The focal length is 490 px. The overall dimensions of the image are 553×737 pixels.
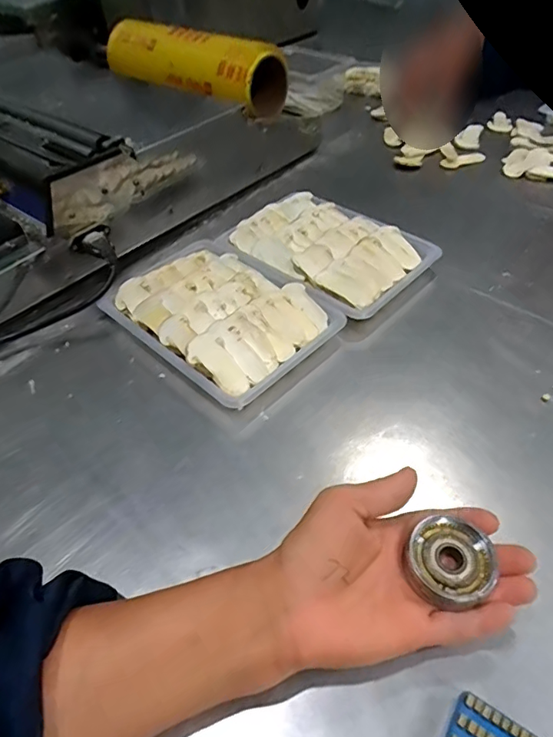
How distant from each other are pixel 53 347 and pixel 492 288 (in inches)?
17.59

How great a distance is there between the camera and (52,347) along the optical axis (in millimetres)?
477

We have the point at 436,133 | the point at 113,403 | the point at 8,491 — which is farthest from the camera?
the point at 436,133

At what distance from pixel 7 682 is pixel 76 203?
1.682 ft

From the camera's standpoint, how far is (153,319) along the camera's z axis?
1.478ft

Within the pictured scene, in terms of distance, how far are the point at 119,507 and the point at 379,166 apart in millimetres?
579

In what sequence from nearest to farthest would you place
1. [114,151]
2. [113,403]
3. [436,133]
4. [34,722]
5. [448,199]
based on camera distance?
1. [34,722]
2. [113,403]
3. [114,151]
4. [448,199]
5. [436,133]

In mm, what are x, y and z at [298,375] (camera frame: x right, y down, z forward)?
(19, 6, 430)

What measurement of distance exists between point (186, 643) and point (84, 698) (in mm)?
51

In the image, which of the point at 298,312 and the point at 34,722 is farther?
the point at 298,312

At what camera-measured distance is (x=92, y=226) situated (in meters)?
0.503

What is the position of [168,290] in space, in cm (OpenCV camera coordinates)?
(-10.6, -7.7, 47.7)

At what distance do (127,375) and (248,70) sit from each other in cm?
46.7

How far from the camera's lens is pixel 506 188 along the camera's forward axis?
63.6 centimetres

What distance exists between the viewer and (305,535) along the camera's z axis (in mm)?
259

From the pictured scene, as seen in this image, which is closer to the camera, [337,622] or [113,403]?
[337,622]

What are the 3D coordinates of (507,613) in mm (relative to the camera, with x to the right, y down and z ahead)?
(127, 135, 267)

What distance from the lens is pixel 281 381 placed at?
0.418 meters

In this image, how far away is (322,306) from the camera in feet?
1.507

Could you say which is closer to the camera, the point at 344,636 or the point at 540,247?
the point at 344,636

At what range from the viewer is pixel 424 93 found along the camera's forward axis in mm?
778

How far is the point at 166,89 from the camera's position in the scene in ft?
2.631

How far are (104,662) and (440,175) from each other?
67.9cm
